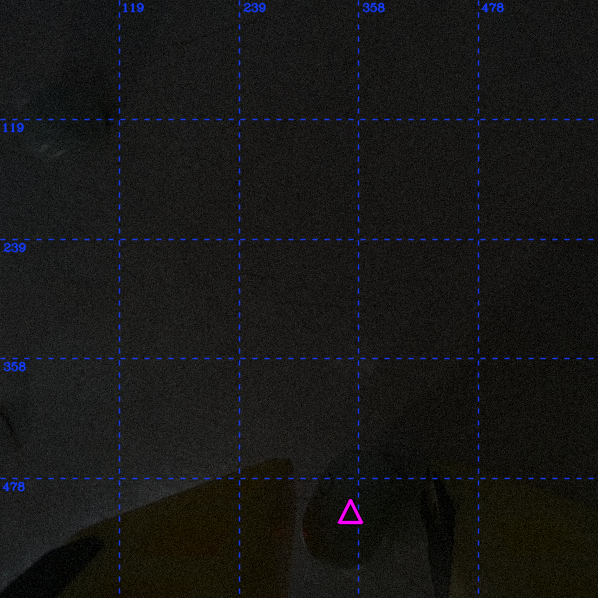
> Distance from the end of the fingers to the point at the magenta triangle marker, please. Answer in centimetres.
0.6cm.
